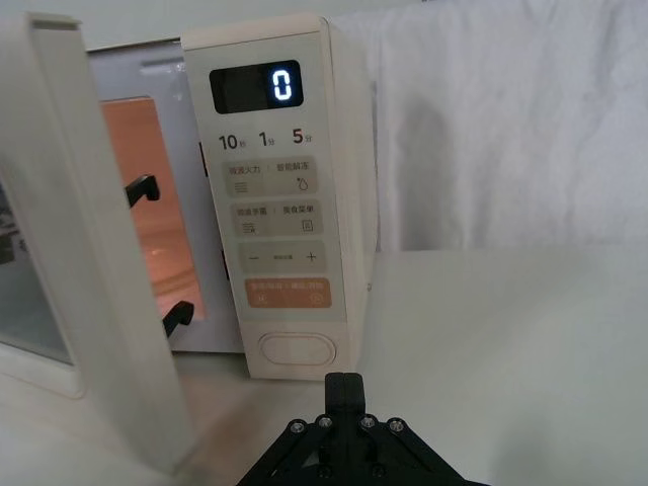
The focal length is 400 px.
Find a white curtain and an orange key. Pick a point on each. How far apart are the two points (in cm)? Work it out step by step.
White curtain: at (506, 120), depth: about 52.4 cm
Orange key: at (289, 294), depth: about 27.0 cm
Difference across the image: about 33.1 cm
Depth difference = 52.4 - 27.0 = 25.4 cm
Total distance = sqrt(difference across the image^2 + depth difference^2) = sqrt(33.1^2 + 25.4^2) = 41.7 cm
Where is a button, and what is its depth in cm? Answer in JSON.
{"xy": [297, 348], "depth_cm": 28.8}
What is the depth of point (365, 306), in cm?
36.5
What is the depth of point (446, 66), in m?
0.514
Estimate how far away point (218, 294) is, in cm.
29.5
